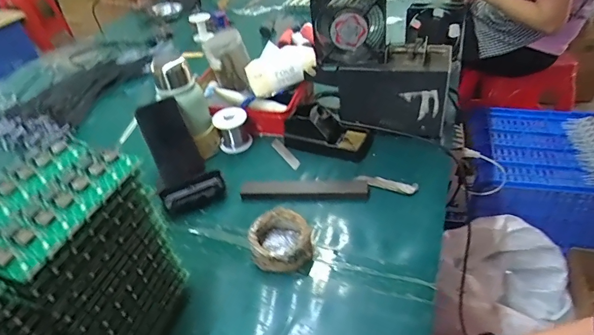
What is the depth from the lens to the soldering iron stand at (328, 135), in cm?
73.4
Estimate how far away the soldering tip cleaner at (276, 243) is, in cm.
55.9
